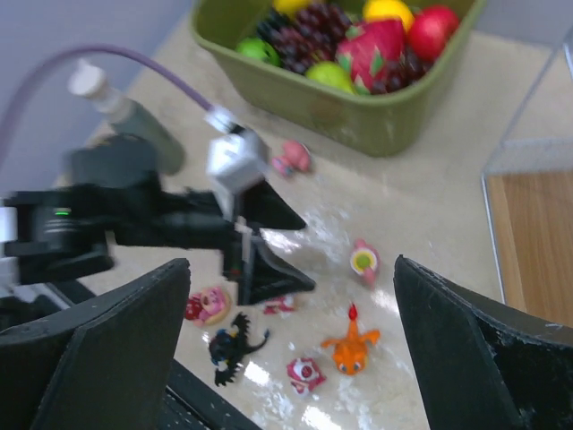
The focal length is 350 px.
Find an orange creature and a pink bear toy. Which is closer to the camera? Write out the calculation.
Orange creature: at (351, 349), depth ≈ 41.2 cm
Pink bear toy: at (295, 159), depth ≈ 54.9 cm
Comparison: 41.2 < 54.9
Closer: orange creature
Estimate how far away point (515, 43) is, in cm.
56.3
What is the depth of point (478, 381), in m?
0.080
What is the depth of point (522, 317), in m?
0.082
